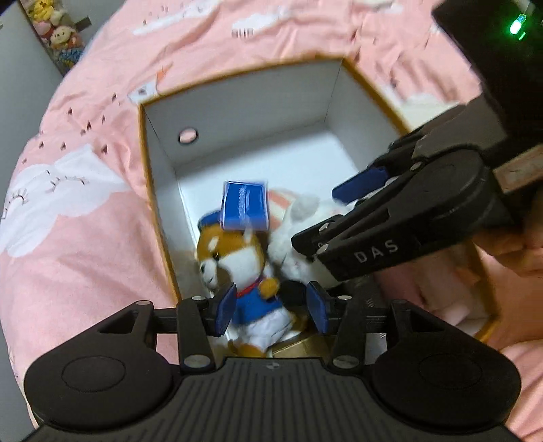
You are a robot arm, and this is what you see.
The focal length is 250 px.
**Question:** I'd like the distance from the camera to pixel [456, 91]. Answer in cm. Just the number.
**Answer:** 25

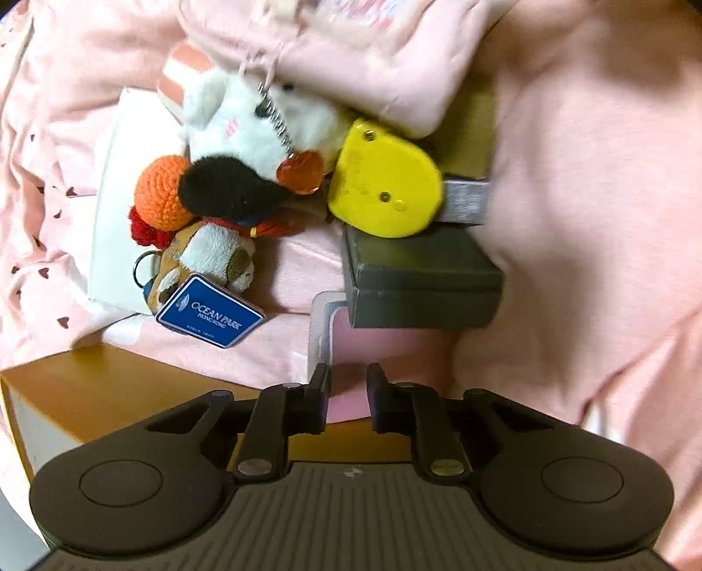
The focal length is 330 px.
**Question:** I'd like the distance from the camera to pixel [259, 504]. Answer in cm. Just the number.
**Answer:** 5

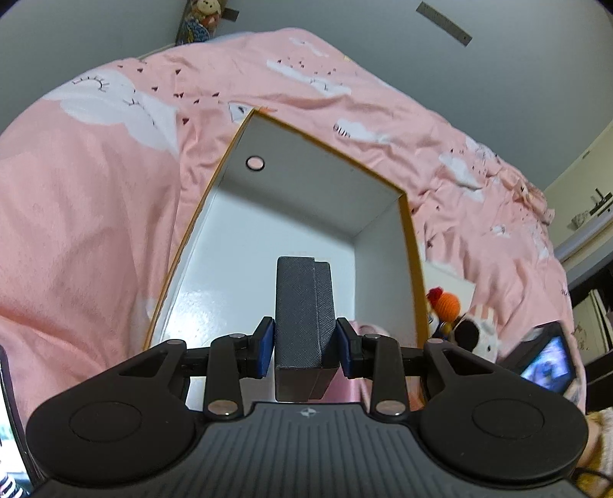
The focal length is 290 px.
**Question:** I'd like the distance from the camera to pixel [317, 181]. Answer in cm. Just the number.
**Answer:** 33

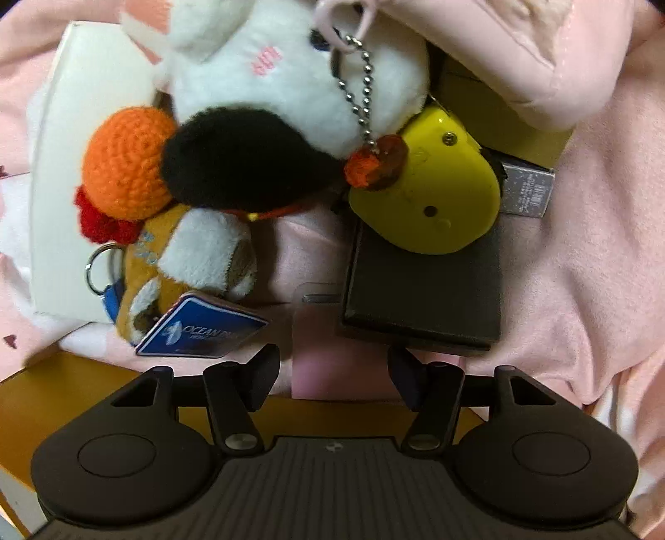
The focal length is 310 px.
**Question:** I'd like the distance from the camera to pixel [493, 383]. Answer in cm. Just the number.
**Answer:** 9

